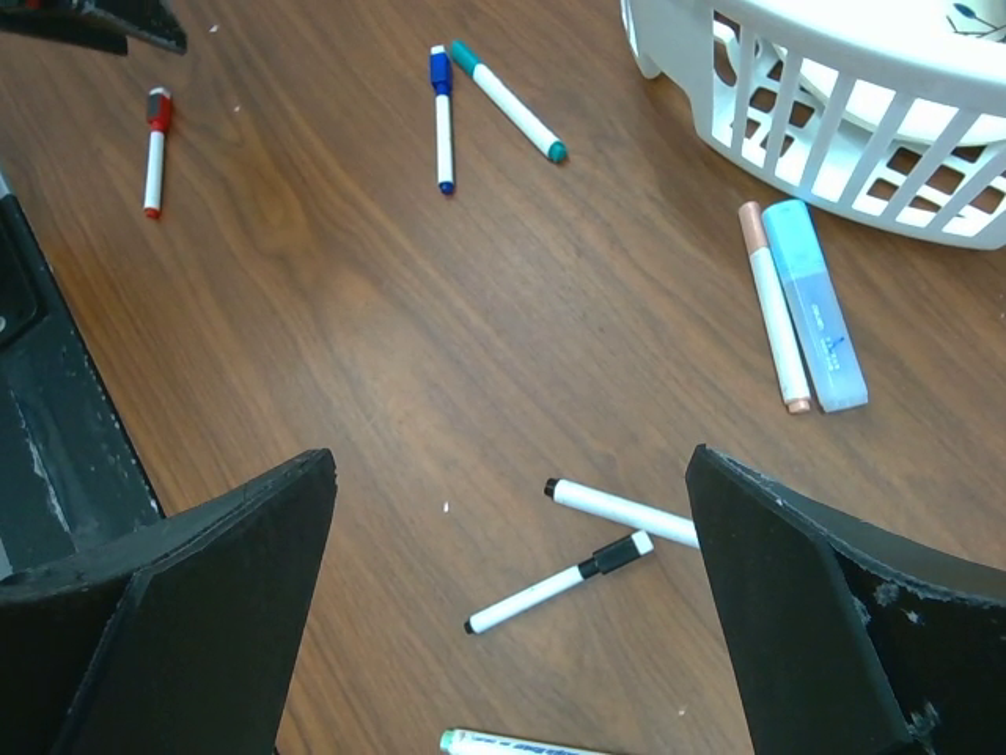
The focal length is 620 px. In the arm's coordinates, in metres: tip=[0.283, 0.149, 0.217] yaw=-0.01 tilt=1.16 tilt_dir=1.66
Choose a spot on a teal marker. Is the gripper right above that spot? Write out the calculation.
Teal marker: pixel (546, 142)
Spot straight below the gripper: (594, 516)
Offset right in the image ≈ -0.021 m
Offset up in the image ≈ 0.232 m
Image right, in the arm's axes = (cos(yaw), sin(yaw)) = (cos(-0.01), sin(-0.01)) = (1.000, -0.010)
Image up, in the arm's axes = (-sin(yaw), cos(yaw)) = (0.010, 1.000)
Move = offset right · image right + offset up · image up = -0.021 · (1.000, -0.010) + 0.232 · (0.010, 1.000) = (-0.019, 0.232) m
New position = tip + move = (0.283, 0.149) + (-0.019, 0.232) = (0.264, 0.381) m
Length of the move = √((-0.019)² + 0.232²) = 0.233 m
Lined up (within 0.02 m)? 0.233 ≥ 0.02, so no
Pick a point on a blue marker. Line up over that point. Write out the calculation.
Blue marker: pixel (437, 55)
Spot straight below the gripper: (594, 516)
Offset right in the image ≈ -0.095 m
Offset up in the image ≈ 0.310 m
Image right, in the arm's axes = (cos(yaw), sin(yaw)) = (cos(-0.01), sin(-0.01)) = (1.000, -0.010)
Image up, in the arm's axes = (-sin(yaw), cos(yaw)) = (0.010, 1.000)
Move = offset right · image right + offset up · image up = -0.095 · (1.000, -0.010) + 0.310 · (0.010, 1.000) = (-0.092, 0.311) m
New position = tip + move = (0.283, 0.149) + (-0.092, 0.311) = (0.191, 0.460) m
Length of the move = √((-0.092)² + 0.311²) = 0.324 m
Lined up before moving (within 0.02 m)? 0.324 ≥ 0.02, so no
